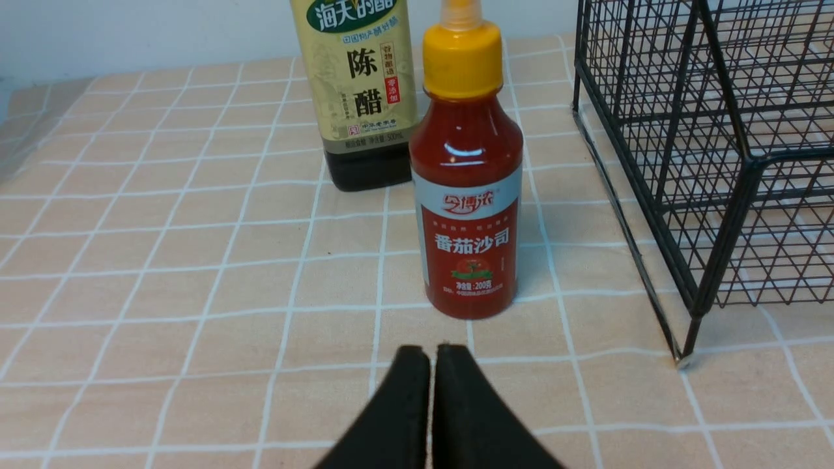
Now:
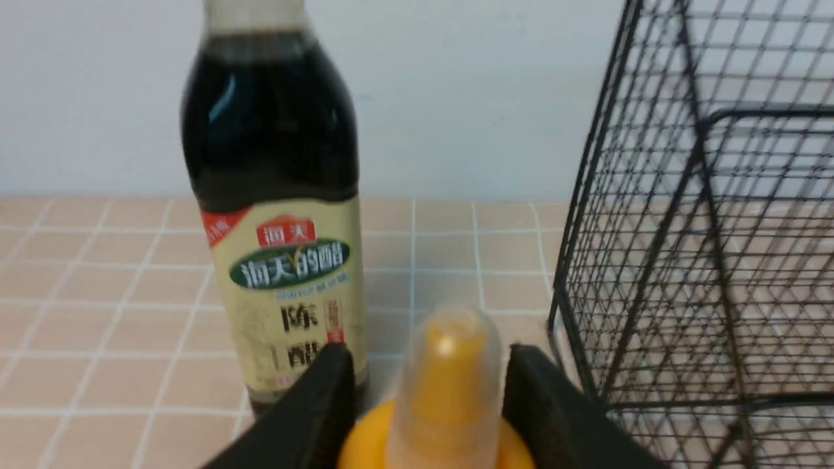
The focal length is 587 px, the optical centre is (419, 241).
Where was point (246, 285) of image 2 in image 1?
[319, 29]
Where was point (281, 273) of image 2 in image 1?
[346, 16]
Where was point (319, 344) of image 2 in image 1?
[379, 91]
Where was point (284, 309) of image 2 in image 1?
[350, 53]
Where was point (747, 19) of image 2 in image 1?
out of view
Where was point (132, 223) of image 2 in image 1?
[212, 79]
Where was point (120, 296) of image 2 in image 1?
[211, 123]
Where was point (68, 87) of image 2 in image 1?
out of view
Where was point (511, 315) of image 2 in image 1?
[541, 108]
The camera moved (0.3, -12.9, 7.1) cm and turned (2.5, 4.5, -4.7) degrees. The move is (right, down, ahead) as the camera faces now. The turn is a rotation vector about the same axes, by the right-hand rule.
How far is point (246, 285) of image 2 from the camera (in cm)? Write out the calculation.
In image 1: (319, 29)
Lens distortion: small
Corrected for the turn = (319, 29) rotated by (-2.5, -4.5, 4.7) degrees = (290, 45)
Shift in y = 45 - 285 = -240 px
Pixels from centre = 45 - 241 = -196 px
Depth = (focal length * move down - pixels from centre * move ahead) / shift = (587 * (-12.9) - (-196) * 7.1) / (-240) = (-7572.3 - (-1391.6)) / (-240) = -6180.7 / (-240) = 25.8 cm
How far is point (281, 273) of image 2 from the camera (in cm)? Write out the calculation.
In image 1: (346, 16)
Lens distortion: small
Corrected for the turn = (346, 16) rotated by (-2.5, -4.5, 4.7) degrees = (318, 35)
Shift in y = 35 - 273 = -238 px
Pixels from centre = 35 - 241 = -206 px
Depth = (focal length * move down - pixels from centre * move ahead) / shift = (587 * (-12.9) - (-206) * 7.1) / (-238) = (-7572.3 - (-1462.6)) / (-238) = -6109.7 / (-238) = 25.7 cm
